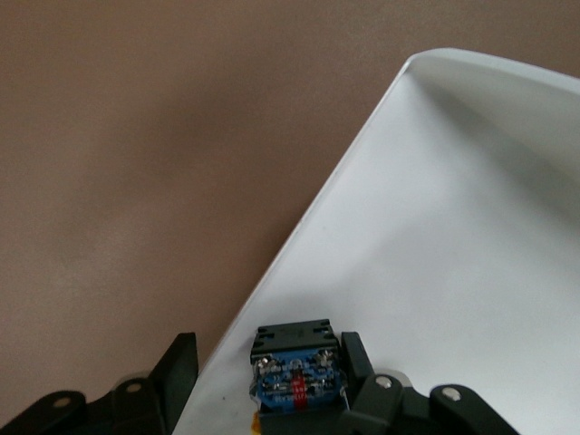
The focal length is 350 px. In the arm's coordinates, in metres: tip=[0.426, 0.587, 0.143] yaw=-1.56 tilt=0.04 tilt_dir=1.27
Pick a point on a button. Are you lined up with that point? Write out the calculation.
Button: at (294, 377)
Spot straight below the gripper: (268, 346)
Gap right in the image: about 0.013 m
Gap up in the image: about -0.004 m
Image right, in the arm's axes = (cos(yaw), sin(yaw)) = (cos(-1.56), sin(-1.56)) = (0.011, -1.000)
Image up, in the arm's axes = (-sin(yaw), cos(yaw)) = (1.000, 0.011)
Move = gap right * image right + gap up * image up = 0.013 * (0.011, -1.000) + (-0.004) * (1.000, 0.011) = (-0.004, -0.013) m
Target = tip + move = (0.426, 0.587) + (-0.004, -0.013) = (0.422, 0.574) m
Distance to move = sqrt((-0.004)^2 + (-0.013)^2) = 0.014 m
Lined up (within 0.02 m)? 0.014 < 0.02, so yes
